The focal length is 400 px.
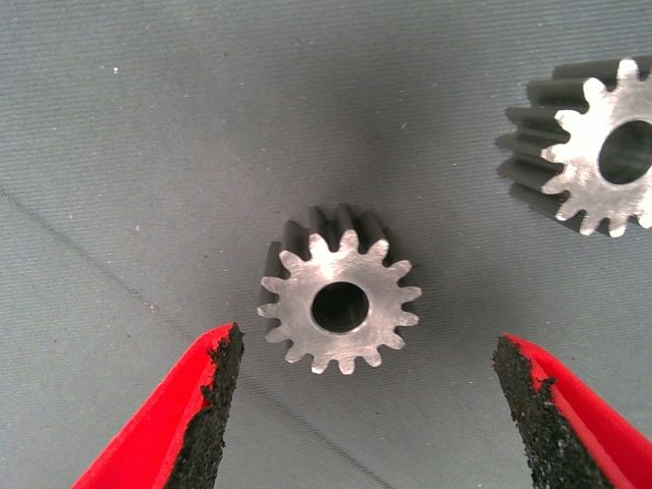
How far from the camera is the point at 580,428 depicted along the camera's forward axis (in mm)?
66

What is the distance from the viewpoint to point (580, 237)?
0.414 ft

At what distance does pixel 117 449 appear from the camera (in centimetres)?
6.0

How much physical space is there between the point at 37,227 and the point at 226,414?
3.10 inches

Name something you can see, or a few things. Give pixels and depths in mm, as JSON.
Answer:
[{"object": "planetary gear", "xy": [342, 303], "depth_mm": 114}, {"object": "dark mat", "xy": [154, 154], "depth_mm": 108}]

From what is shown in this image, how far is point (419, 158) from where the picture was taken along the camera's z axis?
11.3 cm

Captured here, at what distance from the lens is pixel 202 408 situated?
0.231 ft

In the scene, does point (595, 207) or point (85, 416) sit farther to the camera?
point (85, 416)

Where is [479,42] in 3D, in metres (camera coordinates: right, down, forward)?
(0.039, -0.054, 0.103)

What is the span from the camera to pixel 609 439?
65 mm

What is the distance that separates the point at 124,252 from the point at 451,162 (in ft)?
0.327

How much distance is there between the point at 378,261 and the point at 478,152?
4.7 cm

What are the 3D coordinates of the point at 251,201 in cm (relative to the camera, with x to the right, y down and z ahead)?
(-2.3, -1.4, 11.4)

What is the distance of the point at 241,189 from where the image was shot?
113mm

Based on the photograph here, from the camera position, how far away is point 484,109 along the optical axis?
0.109 m

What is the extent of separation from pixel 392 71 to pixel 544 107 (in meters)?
0.041

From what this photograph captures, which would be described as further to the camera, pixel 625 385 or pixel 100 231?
pixel 625 385

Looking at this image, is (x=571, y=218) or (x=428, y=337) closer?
(x=571, y=218)
